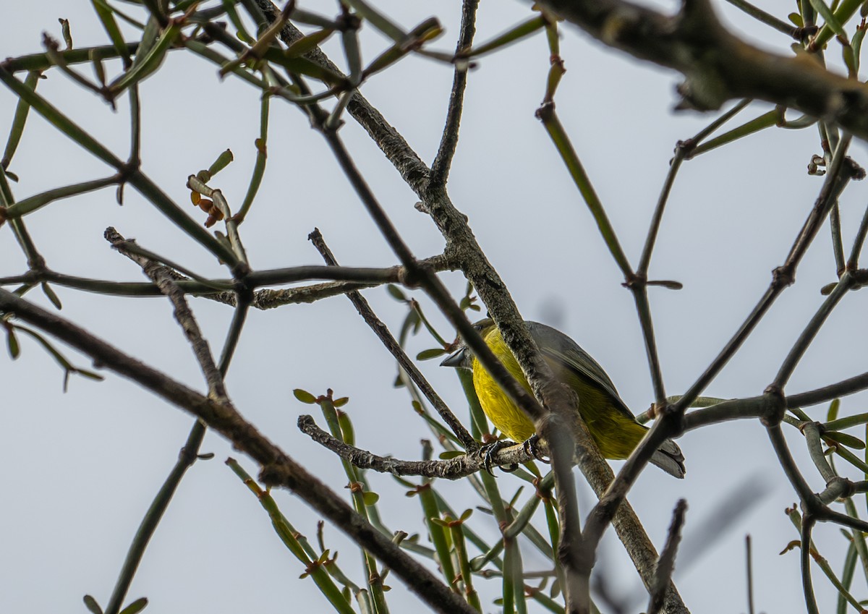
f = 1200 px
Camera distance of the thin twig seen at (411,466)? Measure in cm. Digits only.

46.6

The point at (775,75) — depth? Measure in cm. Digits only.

25.1

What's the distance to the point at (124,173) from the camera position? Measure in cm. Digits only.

34.0

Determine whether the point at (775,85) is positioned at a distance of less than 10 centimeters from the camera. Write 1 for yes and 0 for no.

0

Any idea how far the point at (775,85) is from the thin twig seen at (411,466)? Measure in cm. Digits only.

25.4

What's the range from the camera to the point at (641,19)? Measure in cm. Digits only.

25.0

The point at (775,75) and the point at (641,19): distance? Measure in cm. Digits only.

3.1

